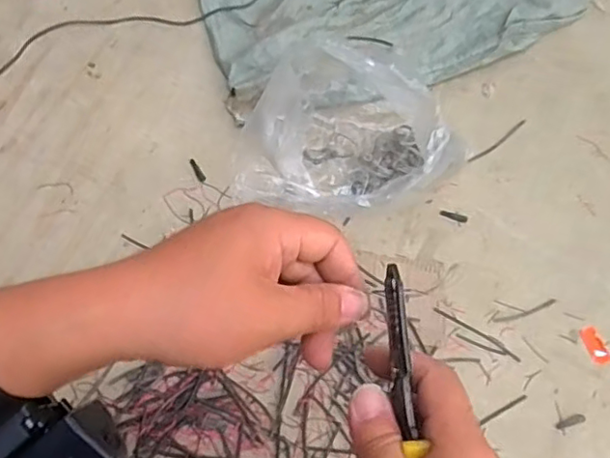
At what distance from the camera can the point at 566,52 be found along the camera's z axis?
101.9 centimetres

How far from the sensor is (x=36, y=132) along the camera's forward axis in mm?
862

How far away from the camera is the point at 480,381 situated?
31.31 inches

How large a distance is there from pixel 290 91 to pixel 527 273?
1.372 feet

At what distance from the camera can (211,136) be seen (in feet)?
2.918

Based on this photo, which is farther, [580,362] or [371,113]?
[371,113]

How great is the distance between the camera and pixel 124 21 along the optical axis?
954mm

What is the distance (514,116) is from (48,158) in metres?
0.713

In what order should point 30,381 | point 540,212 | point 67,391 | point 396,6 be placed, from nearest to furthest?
point 30,381 < point 67,391 < point 540,212 < point 396,6

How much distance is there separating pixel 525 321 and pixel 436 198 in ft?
0.680

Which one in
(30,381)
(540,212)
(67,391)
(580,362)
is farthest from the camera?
(540,212)

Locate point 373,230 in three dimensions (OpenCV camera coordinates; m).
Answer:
(0.096, 0.002, 0.866)

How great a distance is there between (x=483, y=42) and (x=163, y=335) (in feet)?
2.968

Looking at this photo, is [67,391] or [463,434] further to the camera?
[67,391]

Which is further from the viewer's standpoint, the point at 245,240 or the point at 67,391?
the point at 67,391

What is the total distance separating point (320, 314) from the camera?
0.277 m

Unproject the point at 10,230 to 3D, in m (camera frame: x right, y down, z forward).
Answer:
(-0.402, 0.002, 0.789)

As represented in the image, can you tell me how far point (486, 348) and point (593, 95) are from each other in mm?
456

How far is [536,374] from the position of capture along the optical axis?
32.06 inches

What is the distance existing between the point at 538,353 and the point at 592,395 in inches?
3.26

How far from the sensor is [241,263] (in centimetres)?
25.0

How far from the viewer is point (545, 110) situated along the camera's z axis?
0.969m

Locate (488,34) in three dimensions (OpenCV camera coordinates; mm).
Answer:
(300, -321, 1009)
